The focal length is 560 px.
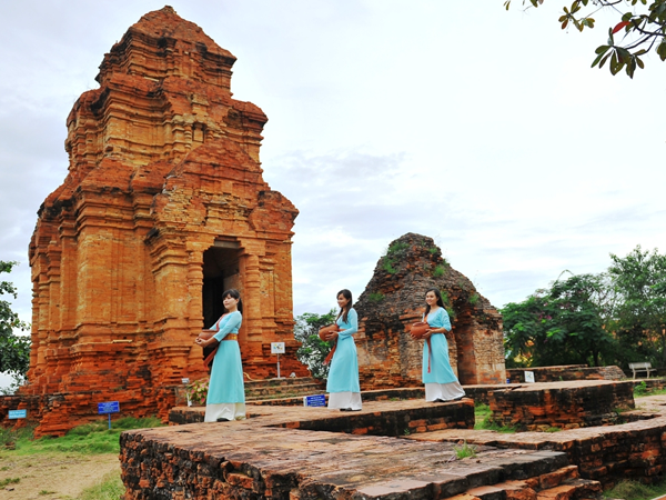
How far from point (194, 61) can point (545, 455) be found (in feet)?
55.7

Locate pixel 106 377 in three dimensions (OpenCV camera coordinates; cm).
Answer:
(-527, 295, 1289)

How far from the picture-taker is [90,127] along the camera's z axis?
16.7 metres

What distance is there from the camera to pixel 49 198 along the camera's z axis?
16.3 metres

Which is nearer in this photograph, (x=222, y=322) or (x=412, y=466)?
(x=412, y=466)

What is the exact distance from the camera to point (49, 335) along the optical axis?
1550 centimetres

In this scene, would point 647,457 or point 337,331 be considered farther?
point 337,331

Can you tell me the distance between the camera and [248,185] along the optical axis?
48.3 feet

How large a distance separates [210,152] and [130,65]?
4.69m

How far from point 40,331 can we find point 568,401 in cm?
1509

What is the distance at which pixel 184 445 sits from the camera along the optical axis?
4.00 m

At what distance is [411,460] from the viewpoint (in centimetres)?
289

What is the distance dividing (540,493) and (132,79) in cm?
1581

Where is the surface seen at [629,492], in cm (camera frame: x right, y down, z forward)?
(236, 193, 442)

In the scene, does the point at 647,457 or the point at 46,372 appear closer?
the point at 647,457

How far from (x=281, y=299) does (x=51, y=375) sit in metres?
6.00

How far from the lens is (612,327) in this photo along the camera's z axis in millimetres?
22172

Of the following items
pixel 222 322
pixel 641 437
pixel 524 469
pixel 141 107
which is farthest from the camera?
pixel 141 107

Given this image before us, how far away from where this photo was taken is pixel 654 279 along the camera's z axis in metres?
23.0

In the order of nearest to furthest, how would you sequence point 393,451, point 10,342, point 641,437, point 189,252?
point 393,451 < point 641,437 < point 189,252 < point 10,342

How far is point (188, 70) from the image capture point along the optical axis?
1708cm

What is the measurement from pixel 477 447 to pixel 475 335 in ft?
38.5

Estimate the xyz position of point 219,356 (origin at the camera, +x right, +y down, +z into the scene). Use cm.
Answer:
(-132, 123, 646)
